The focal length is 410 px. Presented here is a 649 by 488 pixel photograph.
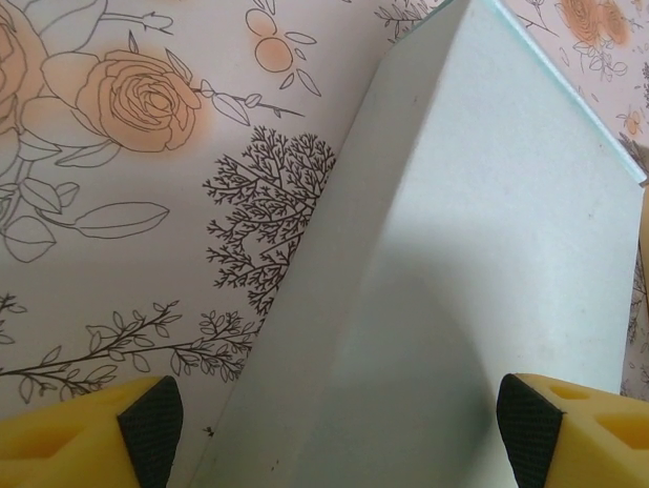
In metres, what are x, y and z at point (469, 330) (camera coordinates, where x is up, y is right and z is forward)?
(-0.020, 0.034, 0.096)

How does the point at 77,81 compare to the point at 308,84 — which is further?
the point at 308,84

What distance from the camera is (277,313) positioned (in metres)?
0.108

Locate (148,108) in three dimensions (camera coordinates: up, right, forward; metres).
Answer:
(0.034, -0.045, 0.104)

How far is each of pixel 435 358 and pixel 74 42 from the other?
11.1 cm

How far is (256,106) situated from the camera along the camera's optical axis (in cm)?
12.0

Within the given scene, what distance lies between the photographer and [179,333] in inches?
3.98

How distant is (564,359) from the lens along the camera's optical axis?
0.370ft

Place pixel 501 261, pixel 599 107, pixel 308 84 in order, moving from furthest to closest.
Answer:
pixel 599 107
pixel 308 84
pixel 501 261

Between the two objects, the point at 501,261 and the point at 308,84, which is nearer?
the point at 501,261

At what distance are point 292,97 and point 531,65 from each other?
0.073m

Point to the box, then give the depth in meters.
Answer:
(454, 265), 0.096 meters

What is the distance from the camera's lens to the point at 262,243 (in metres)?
0.115

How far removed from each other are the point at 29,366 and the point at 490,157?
118 millimetres

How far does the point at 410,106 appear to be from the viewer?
107 millimetres

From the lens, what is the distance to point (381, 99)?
126 mm

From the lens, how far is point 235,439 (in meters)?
0.093

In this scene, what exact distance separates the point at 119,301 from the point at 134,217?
20mm
